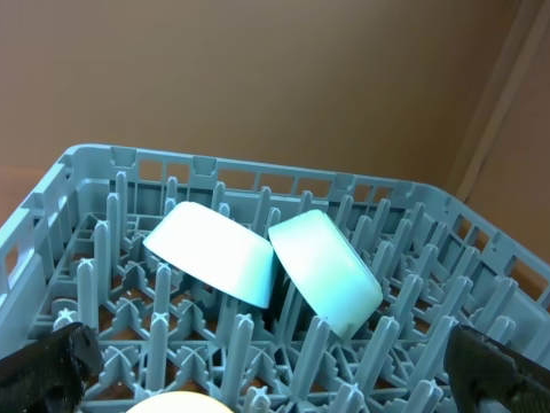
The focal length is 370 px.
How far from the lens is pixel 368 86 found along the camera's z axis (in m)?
0.60

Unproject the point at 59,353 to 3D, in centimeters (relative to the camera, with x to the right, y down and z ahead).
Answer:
(-4.7, 3.2, 8.0)

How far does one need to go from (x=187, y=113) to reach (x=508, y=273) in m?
0.48

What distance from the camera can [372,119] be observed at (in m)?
0.63

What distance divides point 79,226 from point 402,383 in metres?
0.34

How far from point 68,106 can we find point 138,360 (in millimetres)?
419

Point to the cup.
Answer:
[175, 404]

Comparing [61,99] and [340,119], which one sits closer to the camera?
[61,99]

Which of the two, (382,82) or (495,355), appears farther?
(382,82)

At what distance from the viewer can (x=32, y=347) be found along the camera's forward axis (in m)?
0.07

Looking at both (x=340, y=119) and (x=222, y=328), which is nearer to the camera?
(x=222, y=328)

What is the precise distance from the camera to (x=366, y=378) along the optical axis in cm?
28.8

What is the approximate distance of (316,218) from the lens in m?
0.30

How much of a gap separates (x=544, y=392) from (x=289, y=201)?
16.20 inches

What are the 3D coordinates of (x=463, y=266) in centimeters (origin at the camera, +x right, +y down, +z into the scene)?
(22.5, 7.2, 44.4)

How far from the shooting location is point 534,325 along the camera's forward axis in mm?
363

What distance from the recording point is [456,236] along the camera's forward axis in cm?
47.7

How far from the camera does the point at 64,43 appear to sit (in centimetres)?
49.7
